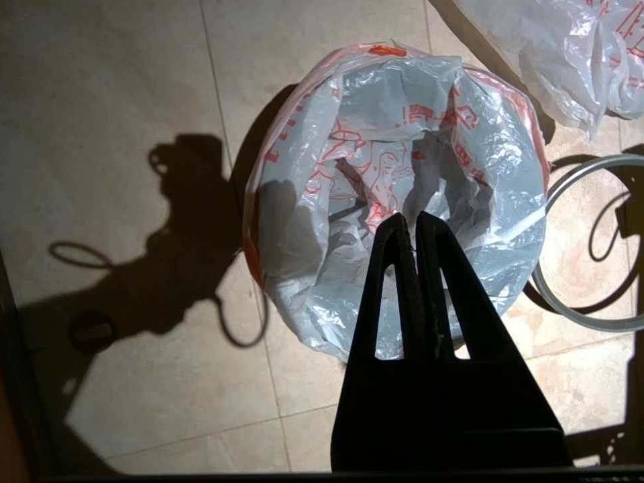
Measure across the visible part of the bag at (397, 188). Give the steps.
Physical size: about 26.7 cm
Edge pixels: (243, 235), (542, 144)
Apparent size = sqrt((542 - 243)^2 + (235 - 144)^2) = 313 px
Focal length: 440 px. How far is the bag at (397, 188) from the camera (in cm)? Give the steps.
Depth = focal length * physical size / apparent size = 440 * 26.7 / 313 = 37.5 cm
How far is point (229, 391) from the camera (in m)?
0.637
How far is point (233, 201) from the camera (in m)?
0.606
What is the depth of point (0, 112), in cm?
54.4
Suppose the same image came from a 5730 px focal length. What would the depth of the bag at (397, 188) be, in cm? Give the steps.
Depth = focal length * physical size / apparent size = 5730 * 26.7 / 313 = 488.8 cm
